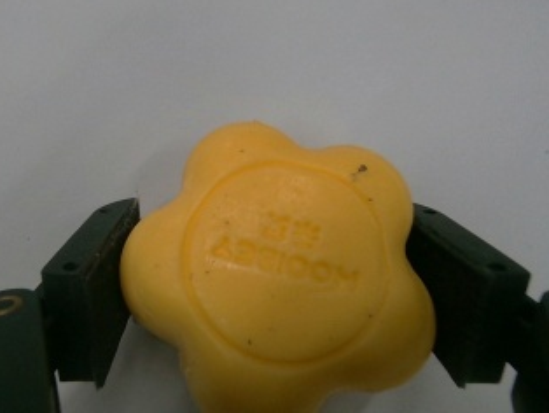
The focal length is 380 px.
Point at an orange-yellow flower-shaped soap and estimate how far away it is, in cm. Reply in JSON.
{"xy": [271, 284], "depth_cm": 6.1}
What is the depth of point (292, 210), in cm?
6.3
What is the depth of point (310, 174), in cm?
6.5
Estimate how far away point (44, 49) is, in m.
0.128
